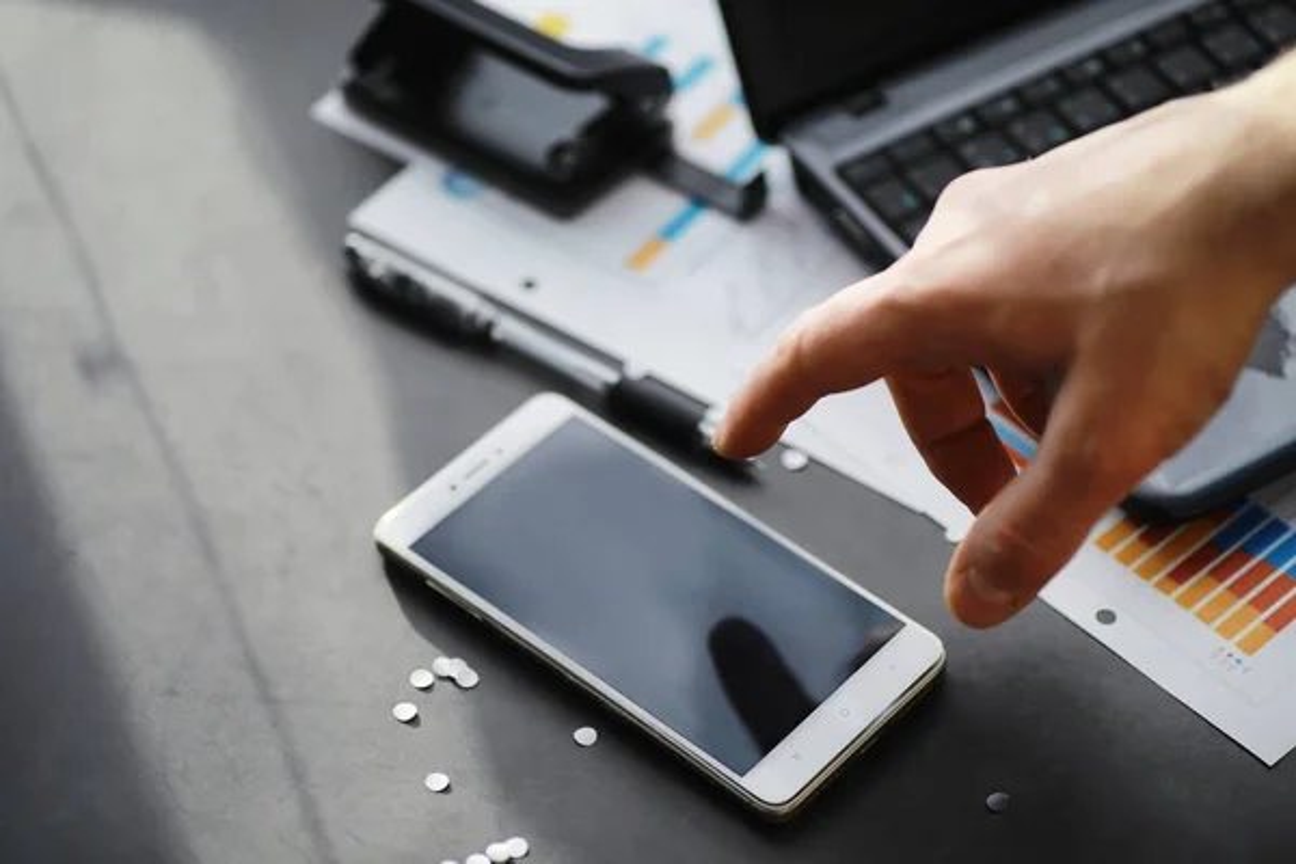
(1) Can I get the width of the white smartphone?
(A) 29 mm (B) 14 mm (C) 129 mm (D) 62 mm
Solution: (D) 62 mm
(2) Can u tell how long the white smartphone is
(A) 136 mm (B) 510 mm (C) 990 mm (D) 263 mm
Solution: (A) 136 mm
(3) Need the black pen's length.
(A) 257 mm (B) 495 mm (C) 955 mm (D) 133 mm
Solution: (D) 133 mm
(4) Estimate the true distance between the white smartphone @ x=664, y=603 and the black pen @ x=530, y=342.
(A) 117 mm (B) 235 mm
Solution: (A) 117 mm
